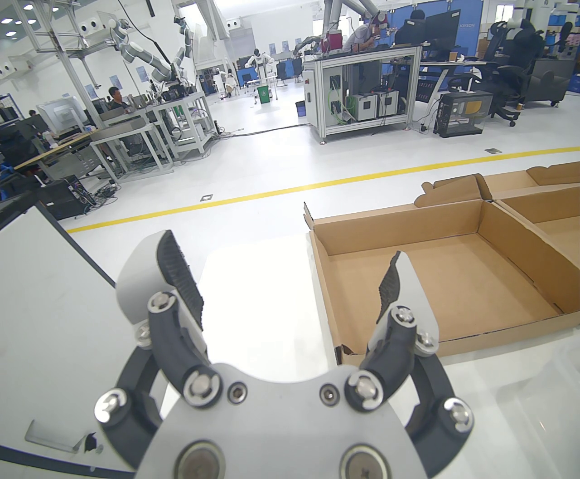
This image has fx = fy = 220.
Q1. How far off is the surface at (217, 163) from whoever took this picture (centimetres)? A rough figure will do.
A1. 299

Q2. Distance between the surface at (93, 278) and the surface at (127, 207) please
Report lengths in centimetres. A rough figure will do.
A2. 243

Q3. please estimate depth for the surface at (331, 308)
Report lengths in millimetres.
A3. 257

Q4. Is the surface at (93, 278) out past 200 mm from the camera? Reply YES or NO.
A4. YES

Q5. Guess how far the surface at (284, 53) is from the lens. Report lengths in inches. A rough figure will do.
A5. 223

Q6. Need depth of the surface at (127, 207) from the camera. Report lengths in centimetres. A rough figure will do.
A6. 245

